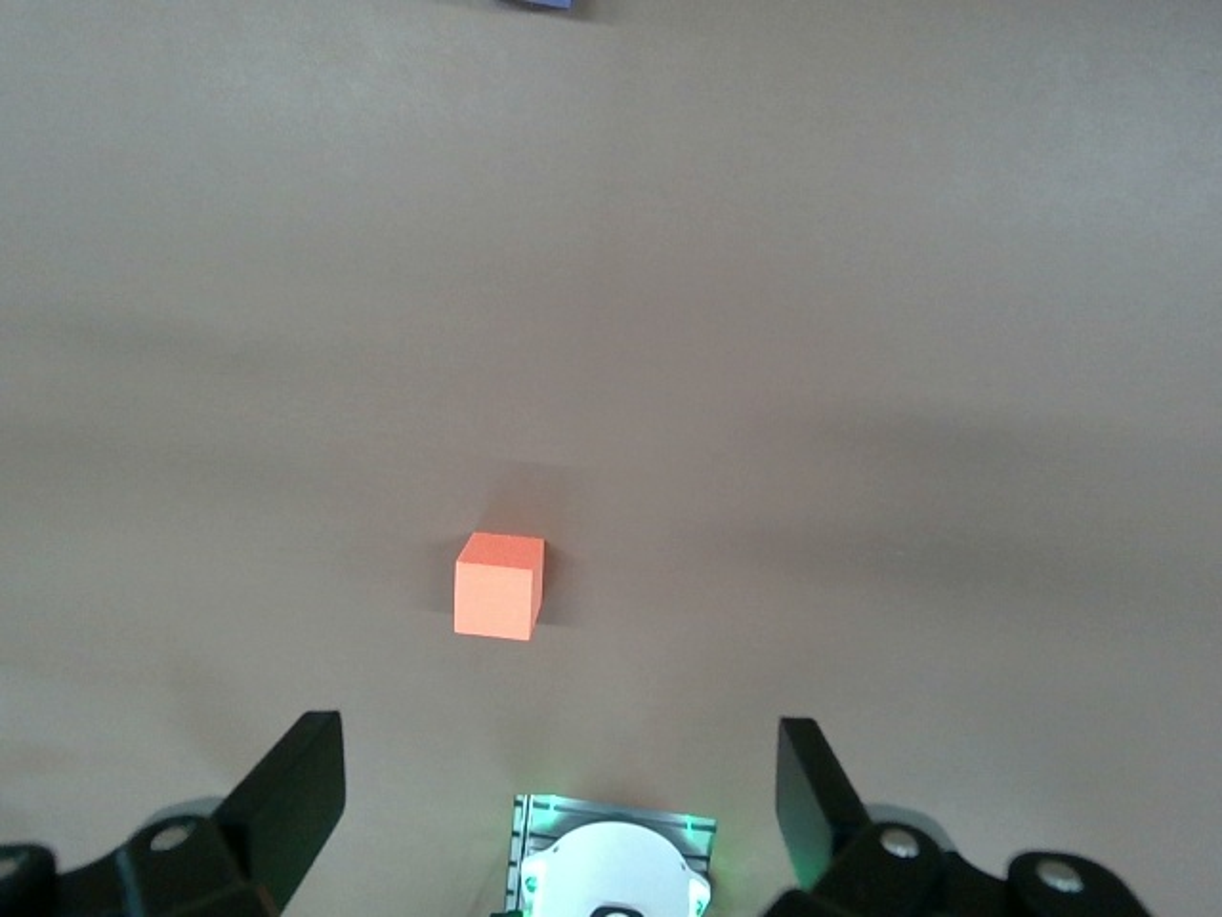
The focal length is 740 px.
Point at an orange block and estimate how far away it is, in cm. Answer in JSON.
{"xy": [499, 587], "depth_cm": 56.8}
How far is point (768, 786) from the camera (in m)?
0.68
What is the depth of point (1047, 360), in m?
0.55
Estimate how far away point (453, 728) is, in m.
0.68
